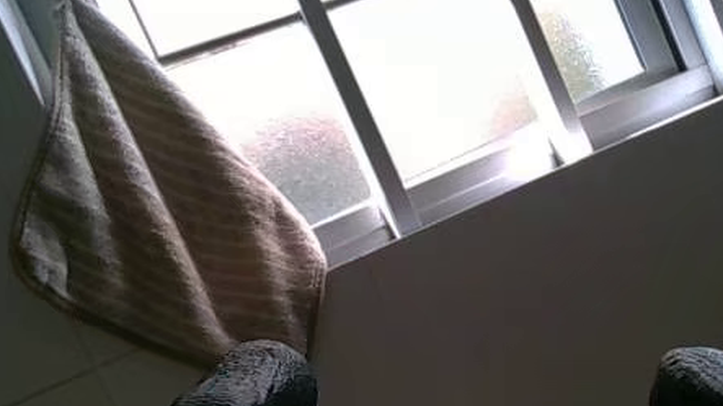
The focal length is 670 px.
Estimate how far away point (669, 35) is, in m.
0.649
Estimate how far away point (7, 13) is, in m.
0.428
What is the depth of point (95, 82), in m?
0.438
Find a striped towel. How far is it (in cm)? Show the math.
Position in the image: (152, 233)
Edges: (49, 300), (221, 137)
Size in pixels = sqrt((221 - 49)^2 + (300 - 137)^2) = 237 px
True size ≈ 15.5 cm
Depth = focal length * true size / size in pixels = 670 * 15.5 / 237 = 43.8 cm
